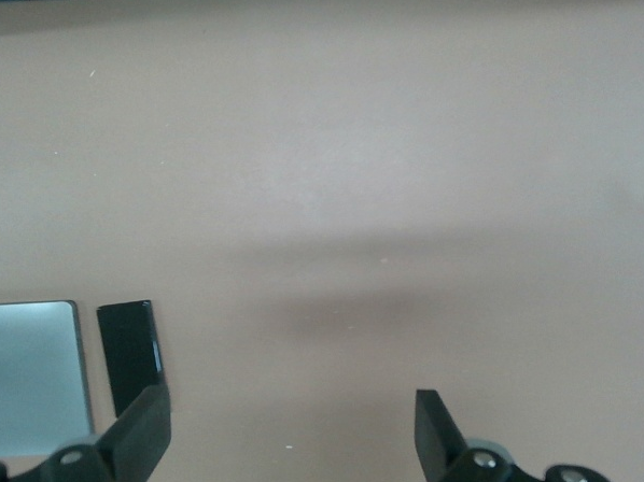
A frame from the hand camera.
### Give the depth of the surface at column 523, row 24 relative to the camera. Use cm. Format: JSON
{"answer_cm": 49.2}

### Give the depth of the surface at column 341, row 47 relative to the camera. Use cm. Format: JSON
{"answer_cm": 50.3}

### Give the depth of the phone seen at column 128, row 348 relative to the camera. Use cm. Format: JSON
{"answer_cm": 54.2}

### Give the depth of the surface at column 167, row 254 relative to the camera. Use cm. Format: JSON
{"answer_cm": 53.5}

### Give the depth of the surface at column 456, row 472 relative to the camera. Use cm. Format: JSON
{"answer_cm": 10.0}

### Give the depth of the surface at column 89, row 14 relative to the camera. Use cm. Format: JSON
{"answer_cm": 51.0}

